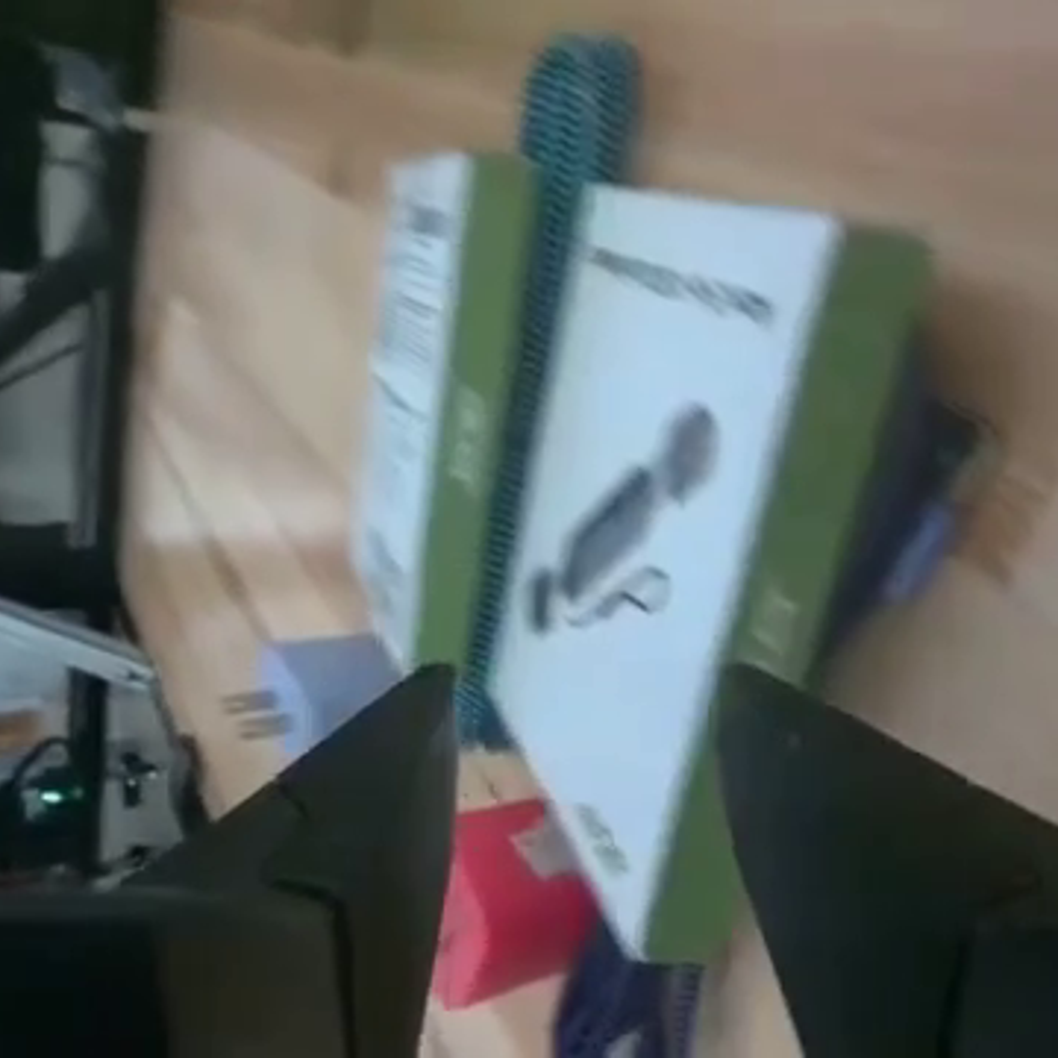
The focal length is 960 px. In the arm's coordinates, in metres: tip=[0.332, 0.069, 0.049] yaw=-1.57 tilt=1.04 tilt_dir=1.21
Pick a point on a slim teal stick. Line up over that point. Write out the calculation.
Slim teal stick: at (580, 177)
Where the gripper would land: (943, 647)
Offset right in the image ≈ -0.077 m
Offset up in the image ≈ 0.090 m
Image right, in the arm's axes = (cos(yaw), sin(yaw)) = (cos(-1.57), sin(-1.57)) = (0.001, -1.000)
Image up, in the arm's axes = (-sin(yaw), cos(yaw)) = (1.000, 0.001)
Move = offset right · image right + offset up · image up = -0.077 · (0.001, -1.000) + 0.090 · (1.000, 0.001) = (0.090, 0.077) m
New position = tip + move = (0.332, 0.069) + (0.090, 0.077) = (0.422, 0.146) m
Distance to move = √(0.090² + 0.077²) = 0.118 m
Lined up before moving (within 0.02 m)? 0.118 ≥ 0.02, so no
